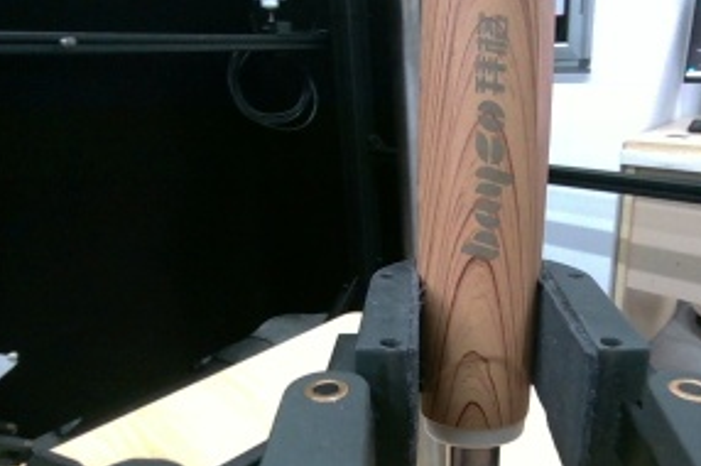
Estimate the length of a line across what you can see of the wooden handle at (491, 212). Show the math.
True size ≈ 2.4 cm
Edge pixels: (418, 211), (543, 214)
Size in pixels = √((543 - 418)² + (214 - 211)²) = 125 px
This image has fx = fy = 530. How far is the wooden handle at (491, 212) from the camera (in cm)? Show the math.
Distance = focal length × true size / size in pixels = 530 × 2.4 / 125 = 10.2 cm
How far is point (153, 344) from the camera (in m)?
1.51
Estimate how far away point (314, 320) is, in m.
1.91
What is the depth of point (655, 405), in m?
0.07
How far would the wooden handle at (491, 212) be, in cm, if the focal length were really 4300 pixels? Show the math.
Distance = focal length × true size / size in pixels = 4300 × 2.4 / 125 = 82.6 cm
